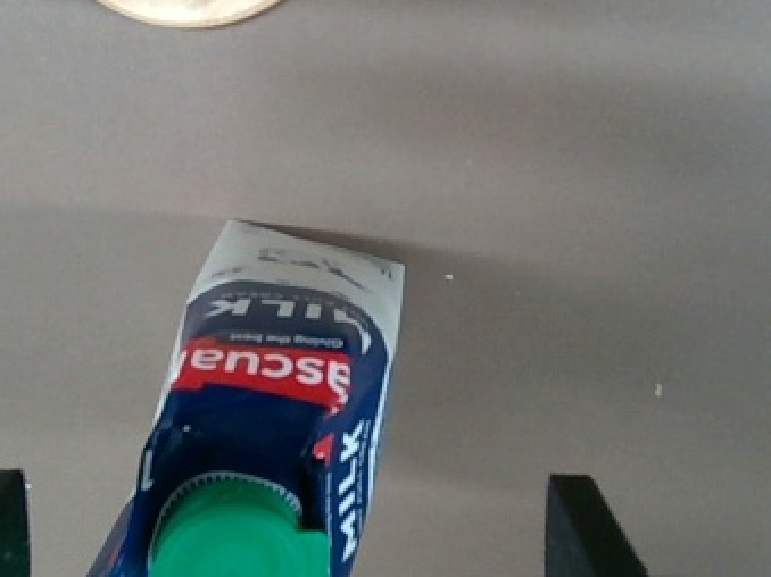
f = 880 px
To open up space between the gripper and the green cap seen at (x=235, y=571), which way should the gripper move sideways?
right
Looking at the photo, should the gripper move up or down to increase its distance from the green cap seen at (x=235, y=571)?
up
